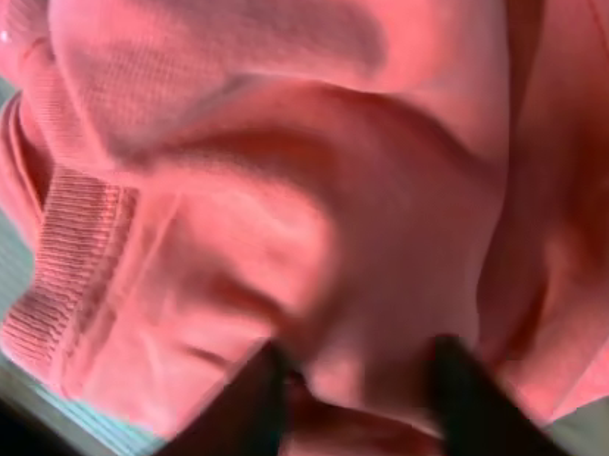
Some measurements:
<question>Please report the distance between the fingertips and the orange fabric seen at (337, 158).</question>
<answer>It measures 45 mm.</answer>
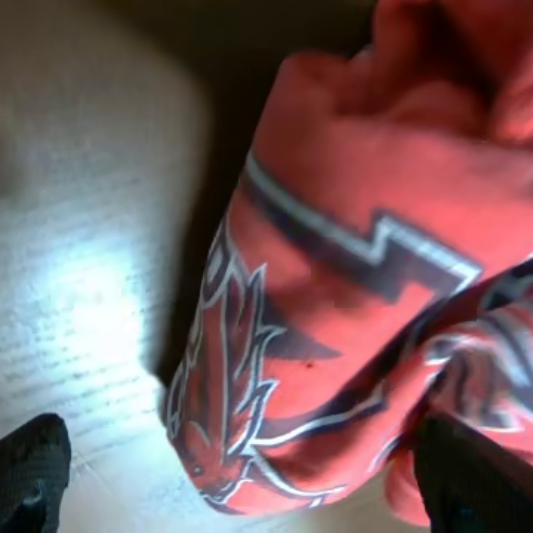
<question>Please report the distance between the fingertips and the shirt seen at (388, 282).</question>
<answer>It measures 50 mm.</answer>
